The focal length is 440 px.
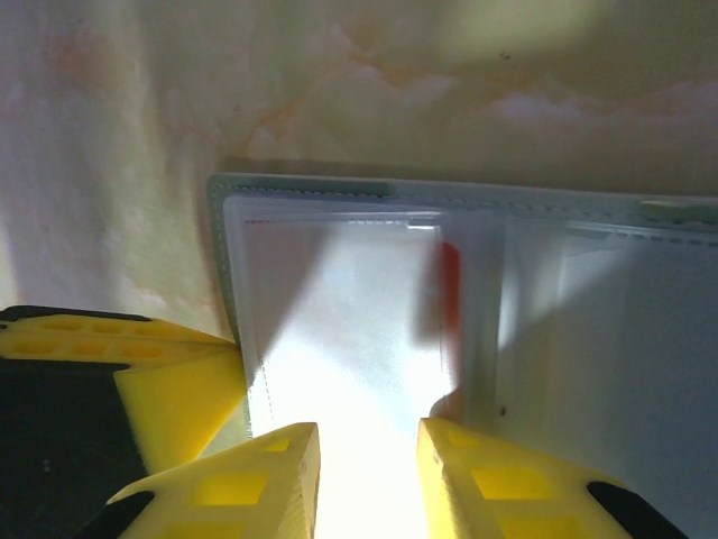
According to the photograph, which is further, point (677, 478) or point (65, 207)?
point (65, 207)

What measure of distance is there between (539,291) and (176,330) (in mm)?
109

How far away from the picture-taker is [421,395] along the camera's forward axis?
0.094 metres

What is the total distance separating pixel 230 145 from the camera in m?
0.119

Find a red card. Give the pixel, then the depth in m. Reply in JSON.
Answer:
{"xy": [449, 294], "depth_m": 0.084}

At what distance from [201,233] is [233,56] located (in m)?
0.055

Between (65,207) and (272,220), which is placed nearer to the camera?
(272,220)

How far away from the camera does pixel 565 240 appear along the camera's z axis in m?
0.071

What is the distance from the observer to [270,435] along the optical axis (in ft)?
0.273

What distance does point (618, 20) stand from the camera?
6.2cm

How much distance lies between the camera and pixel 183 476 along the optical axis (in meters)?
0.068

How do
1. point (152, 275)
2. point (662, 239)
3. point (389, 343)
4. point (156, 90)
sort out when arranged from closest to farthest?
point (662, 239) → point (389, 343) → point (156, 90) → point (152, 275)

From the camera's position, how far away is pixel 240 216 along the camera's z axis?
111mm

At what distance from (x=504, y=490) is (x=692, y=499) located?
31 millimetres

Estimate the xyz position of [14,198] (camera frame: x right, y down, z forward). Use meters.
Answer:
(-0.192, -0.040, 0.238)

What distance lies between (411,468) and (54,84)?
194 millimetres

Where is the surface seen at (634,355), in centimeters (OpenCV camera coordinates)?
(4.3, 1.4, 6.9)

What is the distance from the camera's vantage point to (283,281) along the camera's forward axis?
108 millimetres
